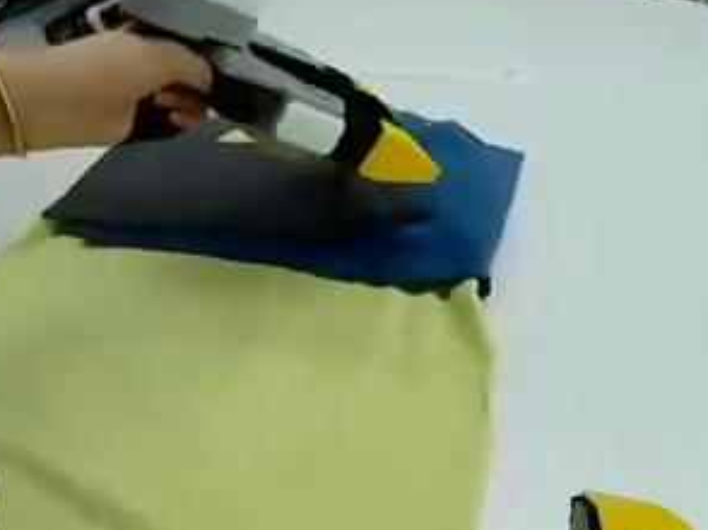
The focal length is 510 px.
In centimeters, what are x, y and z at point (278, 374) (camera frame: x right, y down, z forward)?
(-3.6, 5.3, 23.9)

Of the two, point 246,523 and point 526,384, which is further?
point 526,384

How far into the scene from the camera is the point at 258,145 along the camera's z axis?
0.401m

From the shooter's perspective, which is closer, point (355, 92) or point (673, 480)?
point (673, 480)

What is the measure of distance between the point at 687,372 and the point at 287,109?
0.787 ft

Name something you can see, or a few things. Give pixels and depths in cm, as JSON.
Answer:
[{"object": "dark panel", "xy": [191, 189], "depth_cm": 35.7}, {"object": "shirt", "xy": [217, 432], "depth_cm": 21.6}]

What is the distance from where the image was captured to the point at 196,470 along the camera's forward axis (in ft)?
0.661

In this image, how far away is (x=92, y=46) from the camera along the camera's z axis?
190mm

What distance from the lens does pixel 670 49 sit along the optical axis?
54.5 cm

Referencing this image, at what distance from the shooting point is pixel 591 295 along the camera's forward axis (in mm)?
260

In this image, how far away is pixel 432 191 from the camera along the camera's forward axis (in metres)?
0.329

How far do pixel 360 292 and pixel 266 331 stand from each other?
55mm

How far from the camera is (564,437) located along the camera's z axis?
0.662 ft

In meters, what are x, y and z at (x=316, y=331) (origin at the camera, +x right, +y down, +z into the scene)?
(-0.019, 0.034, 0.258)

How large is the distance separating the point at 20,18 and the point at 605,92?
7.393 feet

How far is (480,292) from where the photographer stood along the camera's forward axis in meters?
0.261

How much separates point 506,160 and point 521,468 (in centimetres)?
22.8

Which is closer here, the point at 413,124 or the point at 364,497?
the point at 364,497
